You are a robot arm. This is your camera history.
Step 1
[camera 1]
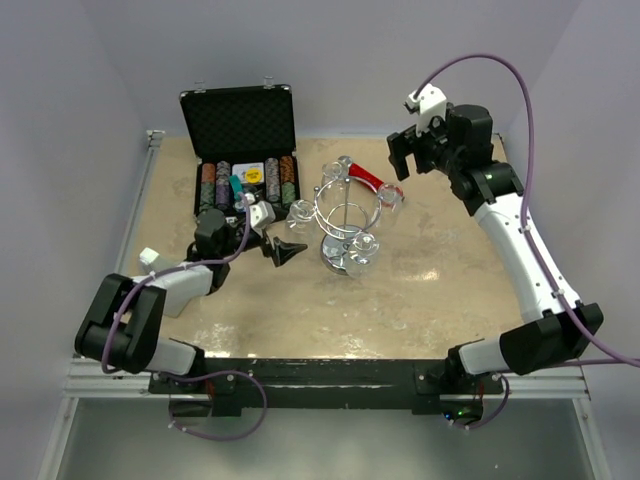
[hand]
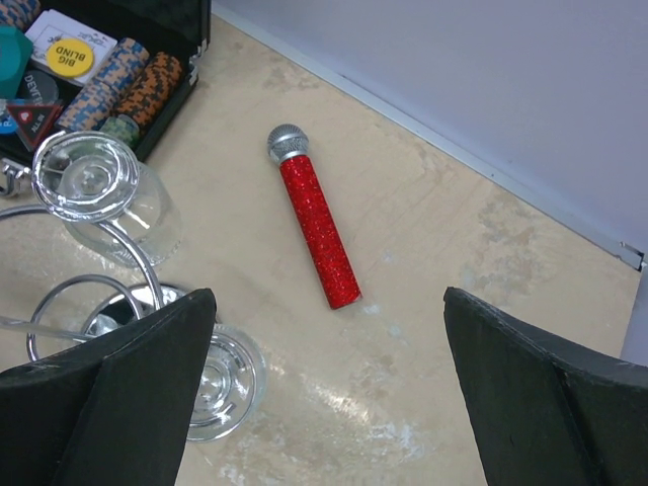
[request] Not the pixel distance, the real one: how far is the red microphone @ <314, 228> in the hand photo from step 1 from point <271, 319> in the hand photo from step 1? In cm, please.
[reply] 11.5 centimetres.
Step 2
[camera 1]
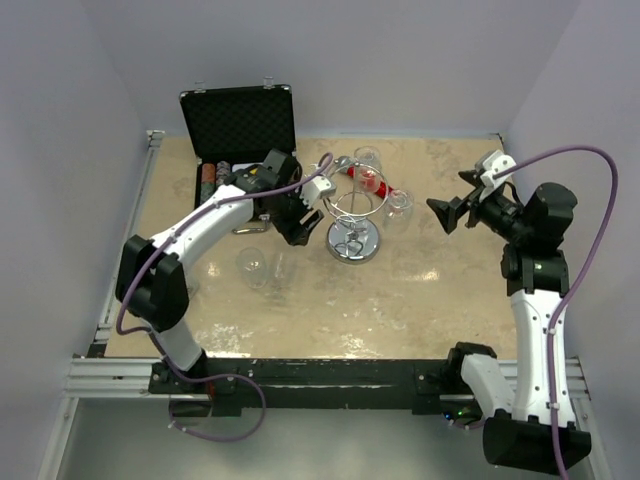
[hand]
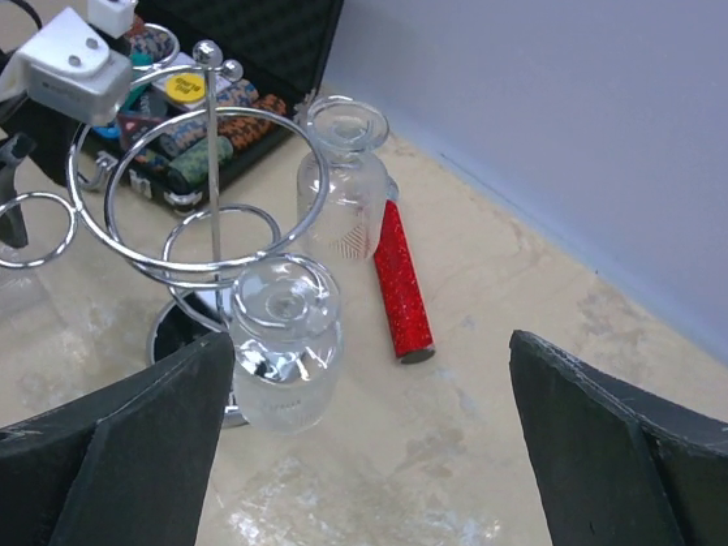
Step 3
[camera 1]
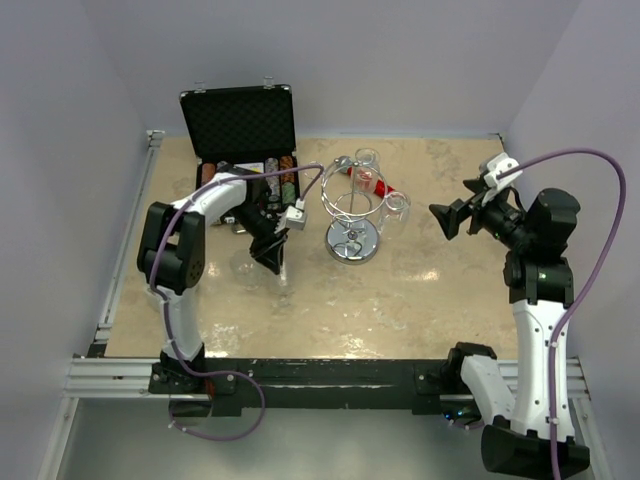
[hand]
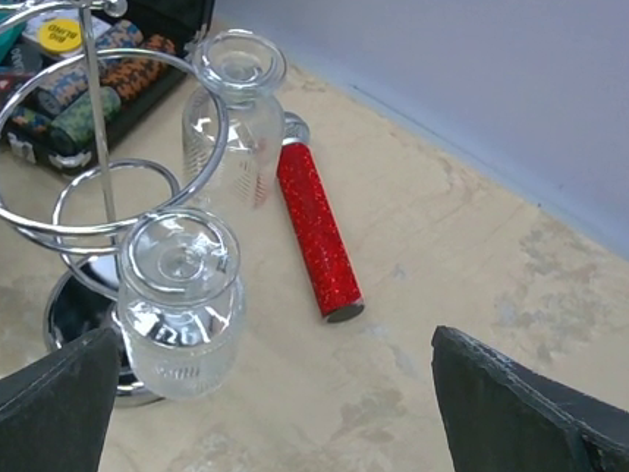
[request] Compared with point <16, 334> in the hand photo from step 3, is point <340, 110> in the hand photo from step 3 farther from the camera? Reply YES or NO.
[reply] YES.
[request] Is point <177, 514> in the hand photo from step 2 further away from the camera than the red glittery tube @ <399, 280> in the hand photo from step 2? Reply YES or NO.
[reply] NO.
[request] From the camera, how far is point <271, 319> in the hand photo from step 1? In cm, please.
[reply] 45.3 centimetres.
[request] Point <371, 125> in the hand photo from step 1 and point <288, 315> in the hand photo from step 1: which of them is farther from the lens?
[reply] Point <371, 125> in the hand photo from step 1.
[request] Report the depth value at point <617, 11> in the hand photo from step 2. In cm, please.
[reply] 49.4 centimetres.
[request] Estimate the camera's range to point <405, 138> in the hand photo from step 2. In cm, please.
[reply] 70.7 centimetres.
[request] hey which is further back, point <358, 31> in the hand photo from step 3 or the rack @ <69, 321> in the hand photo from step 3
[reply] Point <358, 31> in the hand photo from step 3.
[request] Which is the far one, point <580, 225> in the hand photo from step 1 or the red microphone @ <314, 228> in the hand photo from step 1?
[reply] Point <580, 225> in the hand photo from step 1.
